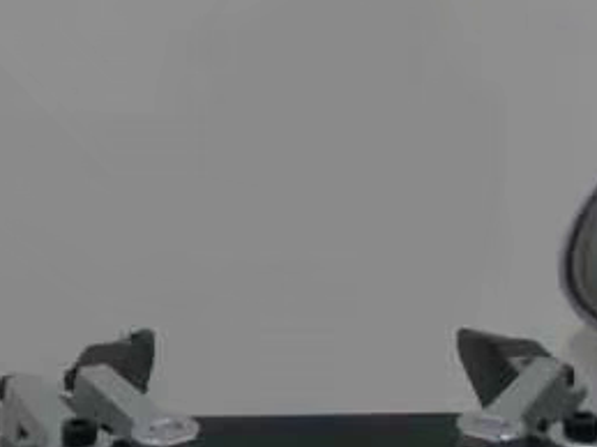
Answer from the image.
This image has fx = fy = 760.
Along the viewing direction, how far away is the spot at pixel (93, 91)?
Maybe 609 mm.
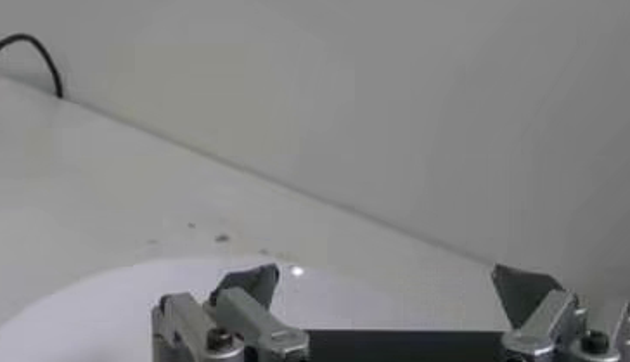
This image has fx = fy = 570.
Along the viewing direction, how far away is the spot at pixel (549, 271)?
Maybe 588 mm.
